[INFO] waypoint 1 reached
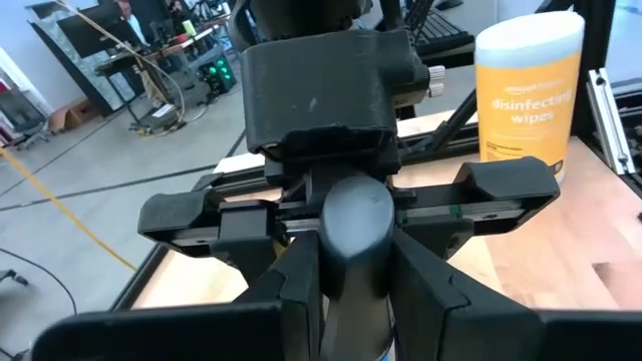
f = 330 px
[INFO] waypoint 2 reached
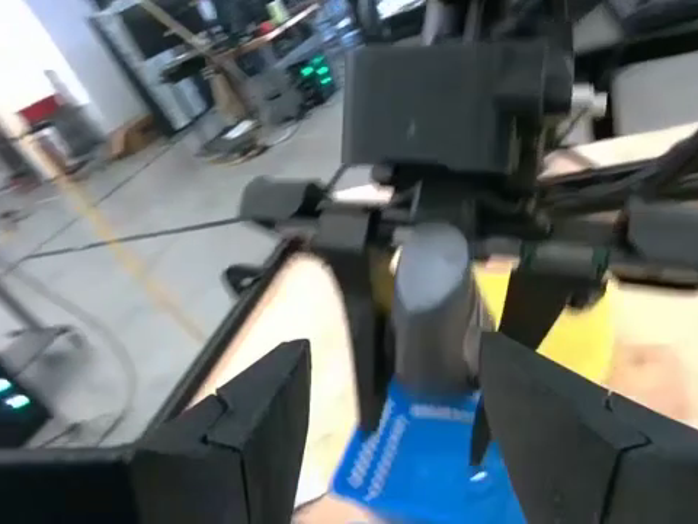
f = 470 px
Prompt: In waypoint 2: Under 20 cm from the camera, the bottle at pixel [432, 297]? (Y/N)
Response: Y

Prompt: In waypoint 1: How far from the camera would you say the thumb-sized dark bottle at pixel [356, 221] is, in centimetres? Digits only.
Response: 8.8

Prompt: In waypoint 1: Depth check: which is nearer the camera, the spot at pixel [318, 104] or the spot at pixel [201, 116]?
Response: spot at pixel [318, 104]

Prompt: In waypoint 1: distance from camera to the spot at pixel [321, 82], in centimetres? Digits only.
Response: 9.7

